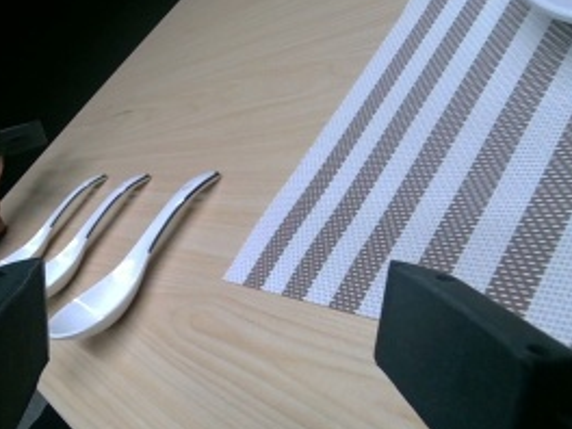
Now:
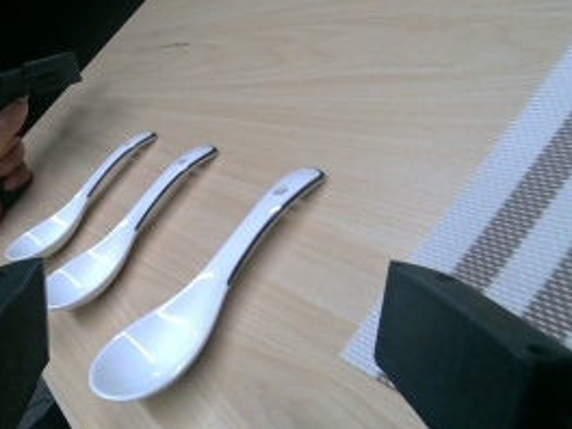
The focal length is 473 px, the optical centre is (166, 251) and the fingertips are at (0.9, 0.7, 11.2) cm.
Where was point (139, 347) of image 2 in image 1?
[85, 306]
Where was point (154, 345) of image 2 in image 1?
[96, 303]
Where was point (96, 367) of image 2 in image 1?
[53, 321]
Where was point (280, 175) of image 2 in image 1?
[188, 179]
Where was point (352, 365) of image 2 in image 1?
[229, 281]
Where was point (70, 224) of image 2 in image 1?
[37, 247]
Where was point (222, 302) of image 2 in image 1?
[145, 266]
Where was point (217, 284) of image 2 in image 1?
[141, 255]
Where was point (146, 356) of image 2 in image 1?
[90, 311]
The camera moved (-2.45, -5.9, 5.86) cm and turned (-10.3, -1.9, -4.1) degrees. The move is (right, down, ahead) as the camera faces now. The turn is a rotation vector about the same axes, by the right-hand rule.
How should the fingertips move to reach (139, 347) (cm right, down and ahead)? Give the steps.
In image 1: (85, 306)
Lens distortion: small
Corrected for the turn = (85, 306) rotated by (10.3, 1.9, 4.1) degrees = (101, 215)
Shift in y = 215 - 347 = -132 px
Pixels from centre = 215 - 251 = -36 px
Depth = (focal length × move down - pixels from centre × move ahead) / shift = (473 × (-5.9) - (-36) × 5.86) / (-132) = (-2790.7 - (-210.96)) / (-132) = -2579.74 / (-132) = 19.5 cm
Right of the camera = (x - centre x) × depth / focal length = (139 - 166) × 19.5 / 473 = -1.1 cm
Down from the camera = (y - centre y) × depth / focal length = (347 - 251) × 19.5 / 473 = 4.0 cm
Offset = (right, down, depth) - fingertips = (-1.1, 4.0, 19.5) - (0.9, 0.7, 11.2) = (-2.0, 3.3, 8.3) cm
Would closing now pinch that exact spot? no
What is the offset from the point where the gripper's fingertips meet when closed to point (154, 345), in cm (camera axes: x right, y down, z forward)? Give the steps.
In image 1: (96, 303)
Lens distortion: small
Corrected for the turn = (96, 303) rotated by (10.3, 1.9, 4.1) degrees = (112, 213)
Shift in y = 213 - 345 = -132 px
Pixels from centre = 213 - 251 = -38 px
Depth = (focal length × move down - pixels from centre × move ahead) / shift = (473 × (-5.9) - (-38) × 5.86) / (-132) = (-2790.7 - (-222.68)) / (-132) = -2568.02 / (-132) = 19.5 cm
Right of the camera = (x - centre x) × depth / focal length = (154 - 166) × 19.5 / 473 = -0.5 cm
Down from the camera = (y - centre y) × depth / focal length = (345 - 251) × 19.5 / 473 = 3.9 cm
Offset = (right, down, depth) - fingertips = (-0.5, 3.9, 19.5) - (0.9, 0.7, 11.2) = (-1.4, 3.2, 8.3) cm
Would closing now pinch that exact spot? no
